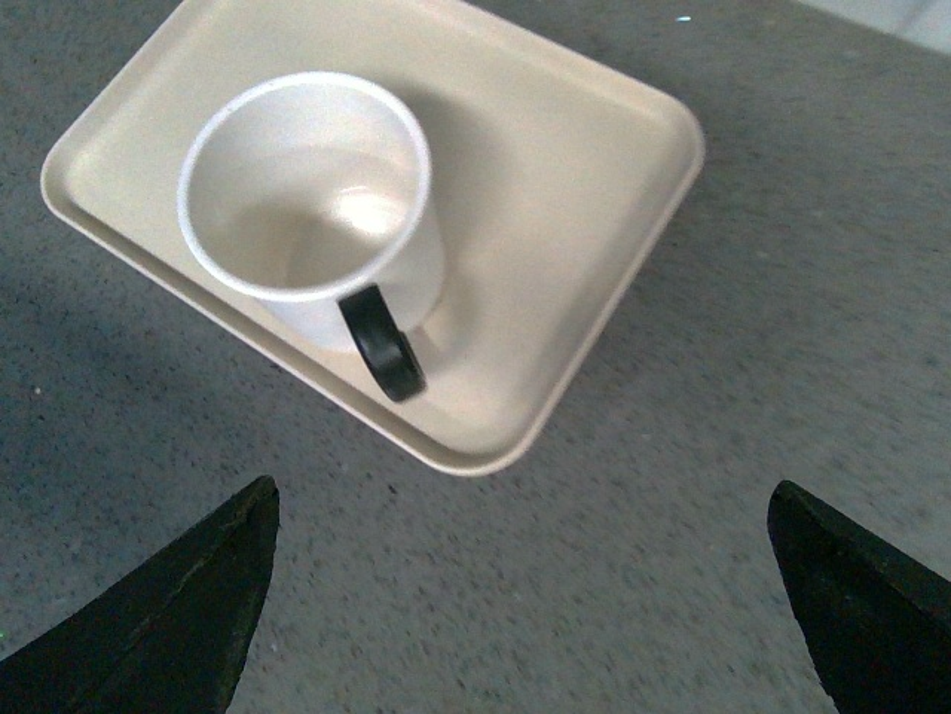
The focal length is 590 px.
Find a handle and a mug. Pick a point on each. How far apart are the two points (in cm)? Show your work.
Handle: pixel (384, 348), depth ≈ 21.1 cm
Mug: pixel (305, 207), depth ≈ 29.5 cm
Offset in the image plane ≈ 9.0 cm
Depth offset = 29.5 - 21.1 = 8.4 cm
Distance = sqrt(offset in the image plane^2 + depth offset^2) = sqrt(9.0^2 + 8.4^2) = 12.3 cm
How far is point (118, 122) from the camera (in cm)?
33.6
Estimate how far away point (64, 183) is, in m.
0.325
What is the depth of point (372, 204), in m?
0.307
